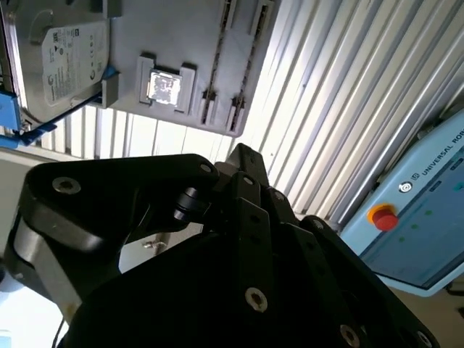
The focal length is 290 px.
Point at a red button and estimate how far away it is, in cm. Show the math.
Position in the image: (386, 220)
Edges: (376, 212), (393, 228)
Size in the image = √((393 - 376)² + (228 - 212)²) = 23 px
Actual size ≈ 3.1 cm
Distance = focal length × actual size / size in the image = 290 × 3.1 / 23 = 39.1 cm
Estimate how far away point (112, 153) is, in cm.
39.8
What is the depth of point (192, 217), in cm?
10.7
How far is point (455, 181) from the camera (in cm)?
36.7
